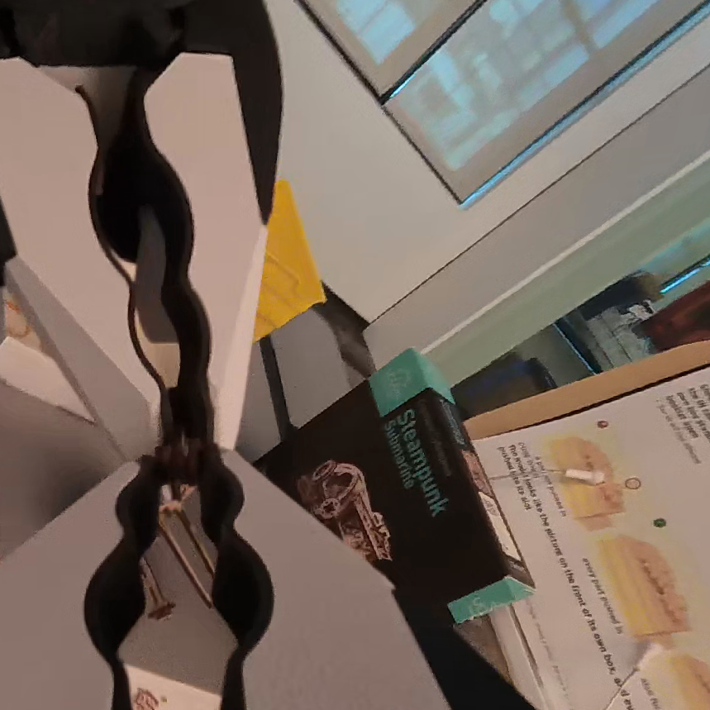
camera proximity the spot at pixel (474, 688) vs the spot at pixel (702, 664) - The spot at pixel (474, 688).
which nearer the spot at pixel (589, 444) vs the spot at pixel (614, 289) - The spot at pixel (589, 444).
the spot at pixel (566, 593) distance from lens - 46 centimeters.
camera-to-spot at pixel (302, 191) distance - 340 centimeters.
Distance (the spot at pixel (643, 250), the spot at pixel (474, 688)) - 383 centimeters.
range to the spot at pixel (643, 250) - 369 centimeters.
